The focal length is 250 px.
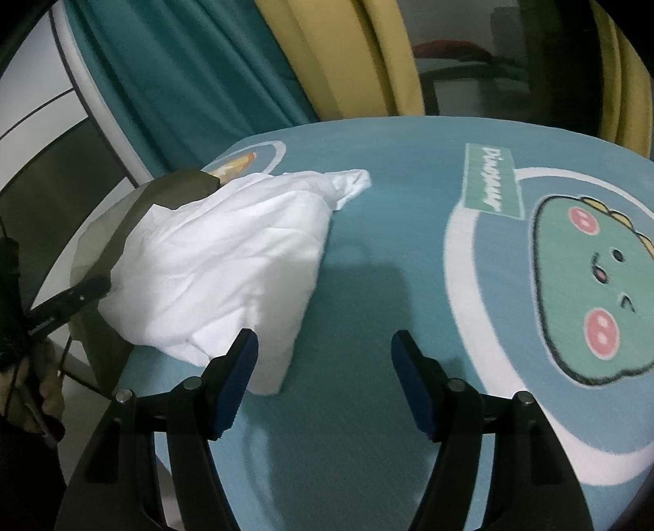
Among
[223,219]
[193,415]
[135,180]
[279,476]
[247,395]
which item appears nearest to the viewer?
[193,415]

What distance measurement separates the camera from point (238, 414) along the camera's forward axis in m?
0.149

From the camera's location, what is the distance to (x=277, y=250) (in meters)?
0.161

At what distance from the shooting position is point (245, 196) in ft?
0.669

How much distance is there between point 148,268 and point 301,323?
0.158m

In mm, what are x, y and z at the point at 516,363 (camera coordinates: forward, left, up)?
(103, -109, -50)

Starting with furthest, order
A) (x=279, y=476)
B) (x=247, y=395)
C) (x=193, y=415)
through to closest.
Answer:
(x=247, y=395) → (x=279, y=476) → (x=193, y=415)

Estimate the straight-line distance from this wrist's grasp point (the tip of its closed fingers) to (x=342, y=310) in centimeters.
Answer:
4.7

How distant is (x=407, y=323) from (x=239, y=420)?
0.428 feet

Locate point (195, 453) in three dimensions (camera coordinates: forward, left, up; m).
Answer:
(0.046, 0.032, -0.045)

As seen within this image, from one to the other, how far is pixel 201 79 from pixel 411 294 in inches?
27.13

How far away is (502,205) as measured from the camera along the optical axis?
0.172 meters

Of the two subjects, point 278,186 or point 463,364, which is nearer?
point 463,364

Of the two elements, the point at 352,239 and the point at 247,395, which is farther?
the point at 352,239

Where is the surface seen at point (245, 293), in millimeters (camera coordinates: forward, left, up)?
(146, 46, -11)

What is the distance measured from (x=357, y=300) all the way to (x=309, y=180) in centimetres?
10.6

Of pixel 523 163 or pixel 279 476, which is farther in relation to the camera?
pixel 523 163

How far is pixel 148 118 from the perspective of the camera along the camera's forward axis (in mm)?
490

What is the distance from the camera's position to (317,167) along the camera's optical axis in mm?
325

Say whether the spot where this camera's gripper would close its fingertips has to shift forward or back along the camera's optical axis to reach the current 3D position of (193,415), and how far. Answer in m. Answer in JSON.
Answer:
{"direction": "back", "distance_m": 0.070}

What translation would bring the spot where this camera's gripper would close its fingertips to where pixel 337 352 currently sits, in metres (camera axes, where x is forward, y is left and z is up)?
(0.026, -0.009, -0.013)

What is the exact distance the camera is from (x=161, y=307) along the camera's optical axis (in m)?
0.177

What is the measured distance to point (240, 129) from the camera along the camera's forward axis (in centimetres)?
58.1

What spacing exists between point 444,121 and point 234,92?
49.2cm

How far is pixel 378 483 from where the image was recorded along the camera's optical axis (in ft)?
0.311

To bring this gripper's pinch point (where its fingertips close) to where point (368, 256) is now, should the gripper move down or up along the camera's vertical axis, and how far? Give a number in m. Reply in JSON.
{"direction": "up", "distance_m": 0.050}

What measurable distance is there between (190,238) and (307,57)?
46.2 cm
